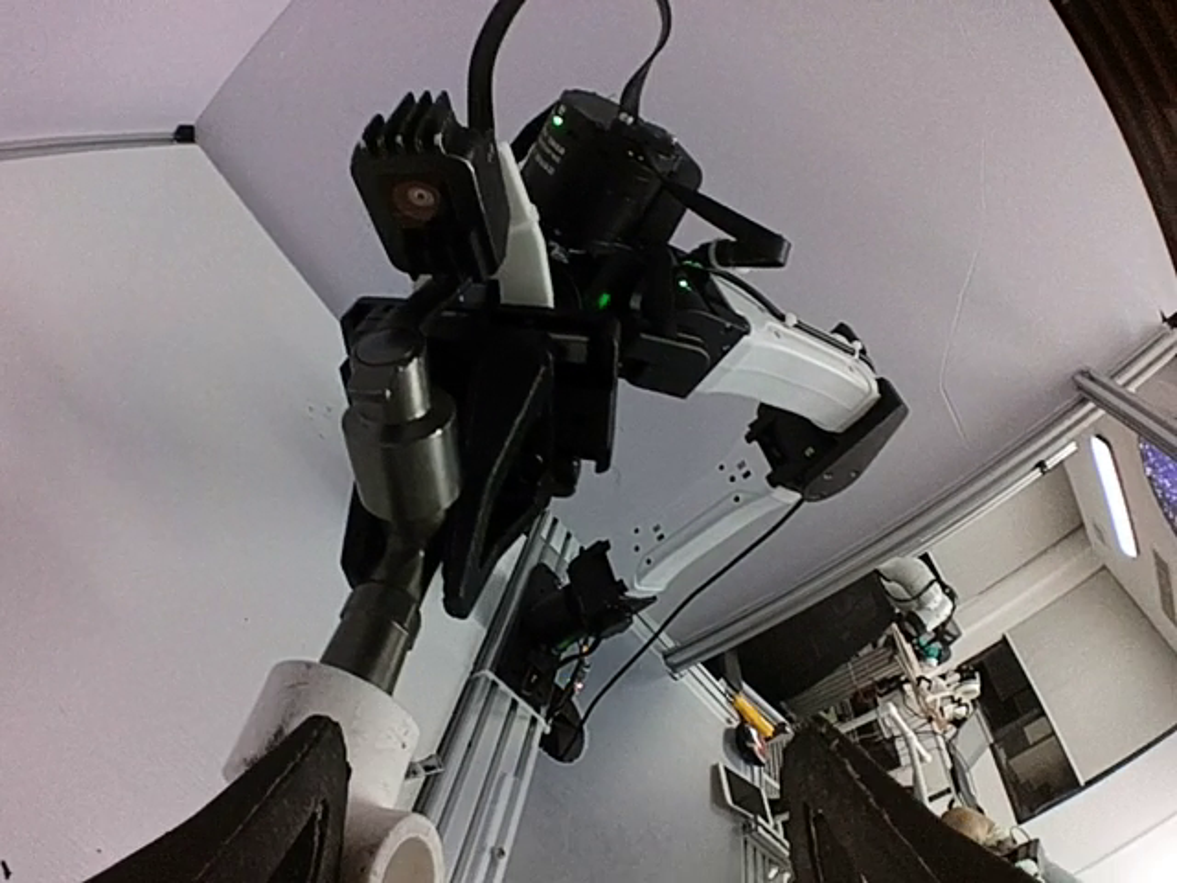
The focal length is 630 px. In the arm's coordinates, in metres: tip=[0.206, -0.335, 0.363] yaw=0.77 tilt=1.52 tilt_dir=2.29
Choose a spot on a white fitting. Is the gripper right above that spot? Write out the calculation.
White fitting: at (390, 845)
Where the gripper would land: (403, 812)
Error right in the picture ≈ -0.003 m
Error up in the picture ≈ -0.010 m
Picture right, in the arm's axes = (cos(yaw), sin(yaw)) = (cos(0.77), sin(0.77)) = (0.718, 0.696)
Picture up, in the arm's axes = (-sin(yaw), cos(yaw)) = (-0.696, 0.718)
Move = error right · picture right + error up · picture up = -0.003 · (0.718, 0.696) + (-0.010) · (-0.696, 0.718) = (0.005, -0.009) m
New position = tip + move = (0.206, -0.335) + (0.005, -0.009) = (0.211, -0.344) m
Distance to move = √(0.005² + (-0.009)²) = 0.010 m
Lined up (within 0.02 m)? 0.010 < 0.02, so yes
